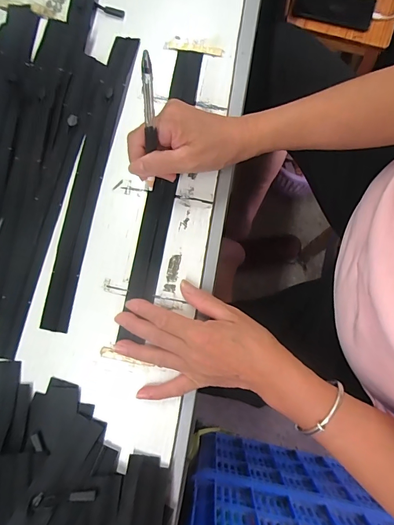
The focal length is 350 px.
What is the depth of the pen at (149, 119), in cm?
32.9
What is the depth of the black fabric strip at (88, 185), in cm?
40.6
